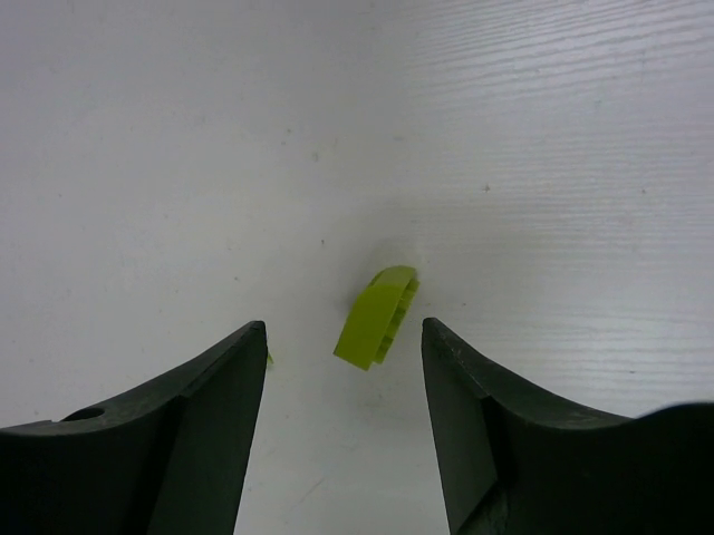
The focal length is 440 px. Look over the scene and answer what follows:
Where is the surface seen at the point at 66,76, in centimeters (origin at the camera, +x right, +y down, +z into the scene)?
(-16.8, -11.2, 25.1)

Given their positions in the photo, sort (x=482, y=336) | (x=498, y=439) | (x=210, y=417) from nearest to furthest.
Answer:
(x=498, y=439) → (x=210, y=417) → (x=482, y=336)

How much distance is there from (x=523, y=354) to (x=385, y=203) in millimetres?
103

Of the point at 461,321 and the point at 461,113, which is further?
the point at 461,321

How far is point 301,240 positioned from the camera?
23.8 cm

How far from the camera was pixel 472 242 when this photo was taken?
21.2cm

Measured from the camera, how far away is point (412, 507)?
0.268m

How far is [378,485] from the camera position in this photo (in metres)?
0.270

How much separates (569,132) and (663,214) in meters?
0.053

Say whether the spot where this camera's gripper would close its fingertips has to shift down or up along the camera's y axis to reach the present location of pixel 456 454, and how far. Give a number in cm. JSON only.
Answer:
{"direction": "down", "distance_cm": 2.1}

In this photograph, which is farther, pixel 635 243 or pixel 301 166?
pixel 301 166

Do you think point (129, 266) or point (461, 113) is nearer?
point (461, 113)

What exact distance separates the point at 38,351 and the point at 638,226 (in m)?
0.394

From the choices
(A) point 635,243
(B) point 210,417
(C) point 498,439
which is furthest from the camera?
(A) point 635,243

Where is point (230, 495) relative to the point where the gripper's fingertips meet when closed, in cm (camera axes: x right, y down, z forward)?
(-2.6, 3.6, -4.2)

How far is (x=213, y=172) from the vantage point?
24.1 cm

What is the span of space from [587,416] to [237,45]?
223 mm

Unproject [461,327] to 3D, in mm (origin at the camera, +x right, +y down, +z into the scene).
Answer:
(52, 29, 226)

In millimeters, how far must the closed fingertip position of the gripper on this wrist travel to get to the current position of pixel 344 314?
94

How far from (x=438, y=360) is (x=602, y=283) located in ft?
0.417

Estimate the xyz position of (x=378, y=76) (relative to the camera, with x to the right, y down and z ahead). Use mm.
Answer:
(9, -90, 203)

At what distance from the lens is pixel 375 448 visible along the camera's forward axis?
10.35 inches

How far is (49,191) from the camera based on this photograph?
10.94 inches

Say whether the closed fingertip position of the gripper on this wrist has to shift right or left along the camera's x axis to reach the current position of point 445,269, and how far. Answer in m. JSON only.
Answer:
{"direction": "right", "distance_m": 0.048}

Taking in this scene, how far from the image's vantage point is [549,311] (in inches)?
8.32

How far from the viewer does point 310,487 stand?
0.940 ft

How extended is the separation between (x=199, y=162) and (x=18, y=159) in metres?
0.135
